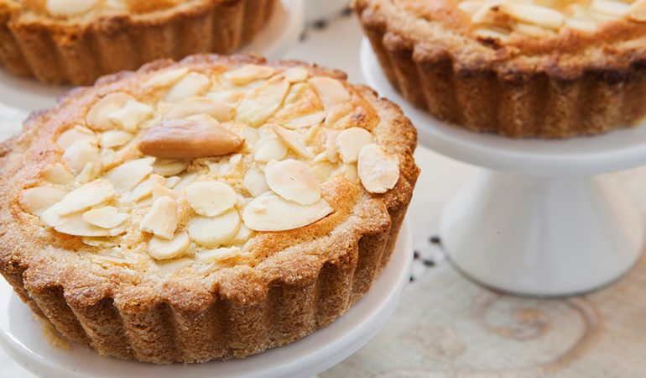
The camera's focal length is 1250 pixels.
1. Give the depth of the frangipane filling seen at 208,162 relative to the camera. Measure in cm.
28.7 centimeters.
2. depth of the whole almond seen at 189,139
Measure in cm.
28.7 centimeters.
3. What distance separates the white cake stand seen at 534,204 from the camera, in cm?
36.4 centimeters.
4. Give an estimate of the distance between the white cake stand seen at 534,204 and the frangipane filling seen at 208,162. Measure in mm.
117 millimeters.
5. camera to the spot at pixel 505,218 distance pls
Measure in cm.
36.8 centimeters.
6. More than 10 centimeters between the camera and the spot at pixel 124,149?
Yes.
